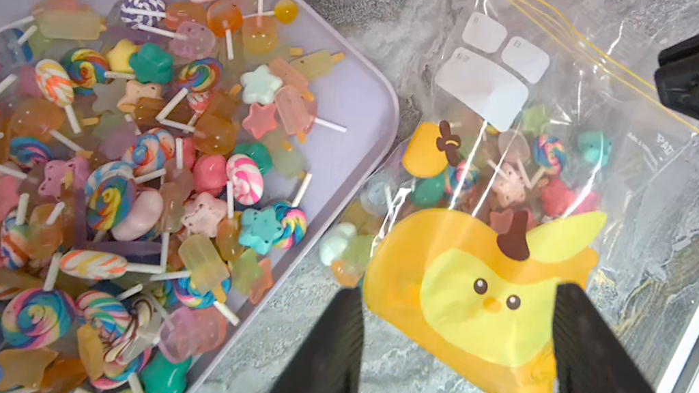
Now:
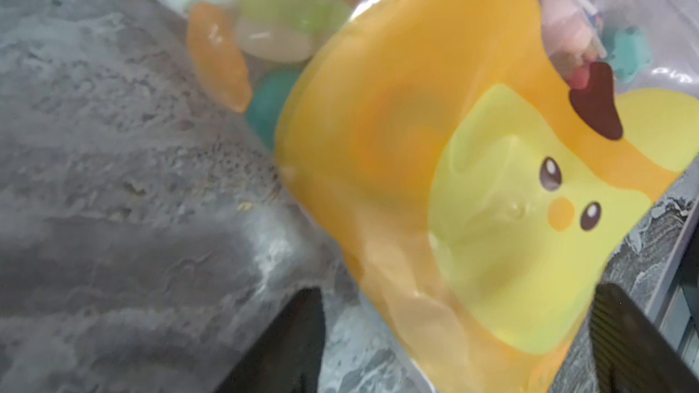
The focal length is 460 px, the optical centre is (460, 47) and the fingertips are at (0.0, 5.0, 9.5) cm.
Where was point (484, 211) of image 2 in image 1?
[449, 310]
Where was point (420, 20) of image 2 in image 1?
[396, 243]
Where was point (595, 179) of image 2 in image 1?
[509, 284]
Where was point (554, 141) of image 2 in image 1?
[484, 268]
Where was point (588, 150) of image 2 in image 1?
[504, 269]
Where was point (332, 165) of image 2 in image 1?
[384, 305]
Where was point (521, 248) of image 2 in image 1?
[475, 323]
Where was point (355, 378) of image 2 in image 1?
[451, 383]
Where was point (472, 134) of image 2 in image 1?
[435, 278]
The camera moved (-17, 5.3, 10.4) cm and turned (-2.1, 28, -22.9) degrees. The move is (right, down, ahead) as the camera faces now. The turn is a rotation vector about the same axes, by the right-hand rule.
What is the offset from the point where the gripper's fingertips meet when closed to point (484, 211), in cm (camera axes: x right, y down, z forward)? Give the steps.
Match in image 1: (449, 310)
Lens distortion: small
Without the rotation = (449, 310) rotated by (2.1, -28, 22.9) degrees = (83, 261)
Disparity in x = 83 - 484 = -401 px
Pixels from centre = 83 - 460 = -377 px
Depth = (focal length × move right - pixels from centre × move ahead) / disparity = (460 × (-17) - (-377) × 10.4) / (-401) = (-7820 - (-3920.8)) / (-401) = -3899.2 / (-401) = 9.7 cm
Right of the camera ≈ 0.5 cm
Down from the camera ≈ 3.3 cm
From the fingertips = (right, down, depth) - fingertips = (0.5, 3.3, 9.7) - (0.0, 5.0, 9.5) = (0.5, -1.7, 0.2) cm
Between the fingers? maybe
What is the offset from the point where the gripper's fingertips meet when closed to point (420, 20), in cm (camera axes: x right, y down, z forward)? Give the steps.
Match in image 1: (396, 243)
Lens distortion: small
Without the rotation = (396, 243) rotated by (2.1, -28, 22.9) degrees = (40, 171)
Disparity in x = 40 - 420 = -380 px
Pixels from centre = 40 - 460 = -420 px
Depth = (focal length × move right - pixels from centre × move ahead) / disparity = (460 × (-17) - (-420) × 10.4) / (-380) = (-7820 - (-4368)) / (-380) = -3452 / (-380) = 9.1 cm
Right of the camera = (x - centre x) × depth / focal length = (420 - 460) × 9.1 / 460 = -0.8 cm
Down from the camera = (y - centre y) × depth / focal length = (20 - 47) × 9.1 / 460 = -0.5 cm
From the fingertips = (right, down, depth) - fingertips = (-0.8, -0.5, 9.1) - (0.0, 5.0, 9.5) = (-0.8, -5.5, -0.4) cm
Between the fingers? no
